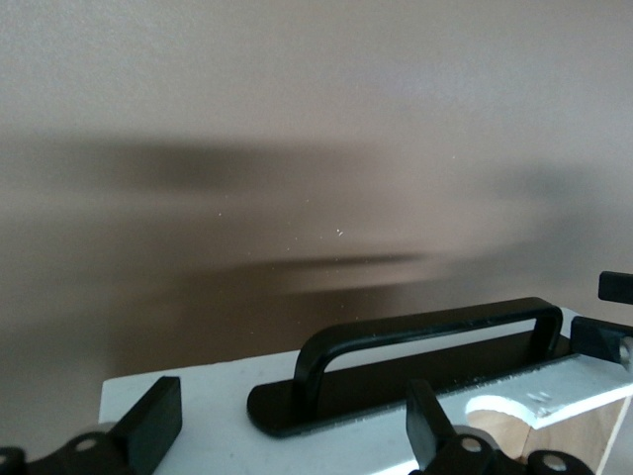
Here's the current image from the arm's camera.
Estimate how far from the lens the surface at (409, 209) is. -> Approximately 351 mm
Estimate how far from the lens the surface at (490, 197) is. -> Approximately 393 mm
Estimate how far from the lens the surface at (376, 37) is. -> Approximately 280 mm
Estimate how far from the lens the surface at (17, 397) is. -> Approximately 257 mm
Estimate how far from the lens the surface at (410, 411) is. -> Approximately 143 mm
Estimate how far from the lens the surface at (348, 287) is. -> Approximately 353 mm
